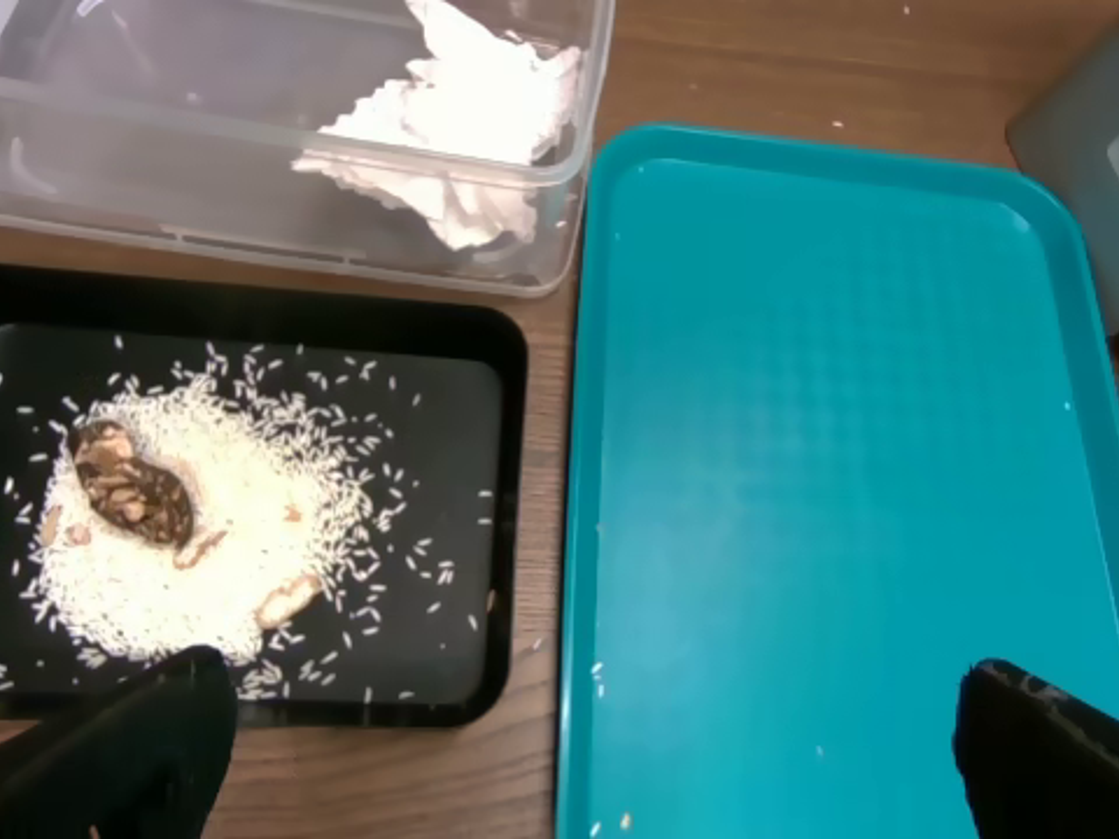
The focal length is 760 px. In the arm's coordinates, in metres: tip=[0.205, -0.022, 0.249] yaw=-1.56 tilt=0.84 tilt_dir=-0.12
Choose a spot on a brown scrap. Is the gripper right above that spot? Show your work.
Brown scrap: at (138, 495)
Spot straight below the gripper: (504, 710)
Error right in the image ≈ -0.157 m
Error up in the image ≈ 0.081 m
Image right, in the arm's axes = (cos(yaw), sin(yaw)) = (cos(-1.56), sin(-1.56)) = (0.011, -1.000)
Image up, in the arm's axes = (-sin(yaw), cos(yaw)) = (1.000, 0.011)
Move = error right × image right + error up × image up = -0.157 × (0.011, -1.000) + 0.081 × (1.000, 0.011) = (0.079, 0.158) m
Goal = tip + move = (0.205, -0.022) + (0.079, 0.158) = (0.284, 0.136) m
Length of the move = √(0.079² + 0.158²) = 0.177 m
Lined up (within 0.02 m)? 0.177 ≥ 0.02, so no
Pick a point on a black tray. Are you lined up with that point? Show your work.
Black tray: at (462, 677)
Spot straight below the gripper: (504, 710)
Error right in the image ≈ -0.019 m
Error up in the image ≈ 0.013 m
Image right, in the arm's axes = (cos(yaw), sin(yaw)) = (cos(-1.56), sin(-1.56)) = (0.011, -1.000)
Image up, in the arm's axes = (-sin(yaw), cos(yaw)) = (1.000, 0.011)
Move = error right × image right + error up × image up = -0.019 × (0.011, -1.000) + 0.013 × (1.000, 0.011) = (0.013, 0.019) m
Goal = tip + move = (0.205, -0.022) + (0.013, 0.019) = (0.218, -0.003) m
Length of the move = √(0.013² + 0.019²) = 0.023 m
Lined up (within 0.02 m)? 0.023 ≥ 0.02, so no
